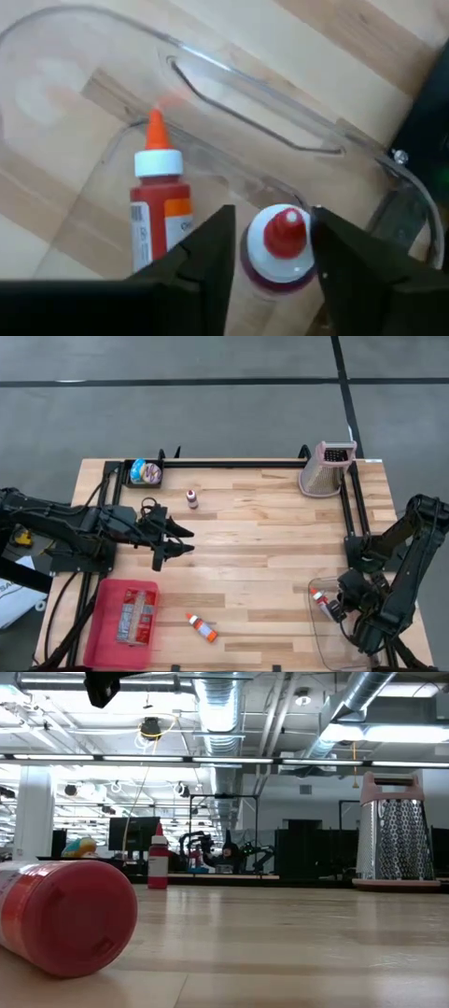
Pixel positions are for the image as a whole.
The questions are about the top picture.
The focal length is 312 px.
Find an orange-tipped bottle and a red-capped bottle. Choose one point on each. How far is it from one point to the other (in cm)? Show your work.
Orange-tipped bottle: pixel (161, 192), depth ~ 17.1 cm
Red-capped bottle: pixel (275, 249), depth ~ 10.8 cm
Offset in the image plane ~ 5.9 cm
Depth offset = 17.1 - 10.8 = 6.3 cm
Total distance = sqrt(offset in the image plane**2 + depth offset**2) = sqrt(5.9**2 + 6.3**2) = 8.6 cm
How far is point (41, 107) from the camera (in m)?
0.199
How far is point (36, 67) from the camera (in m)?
0.201
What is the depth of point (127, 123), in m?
0.206
